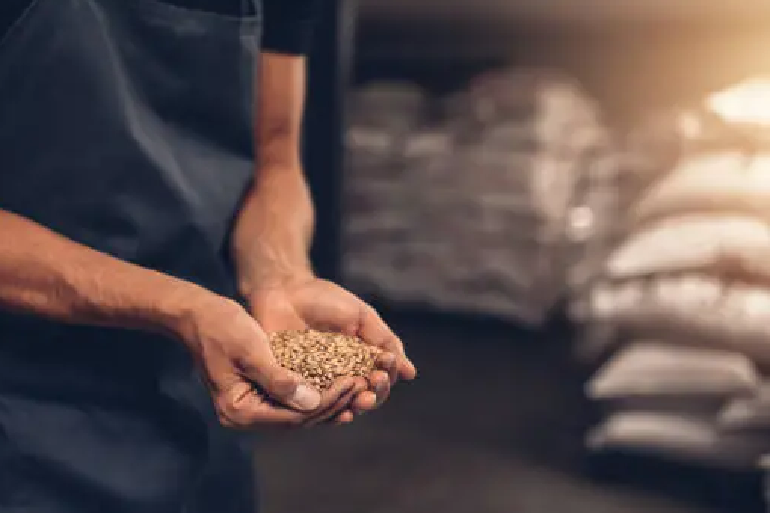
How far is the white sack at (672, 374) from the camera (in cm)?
207.6
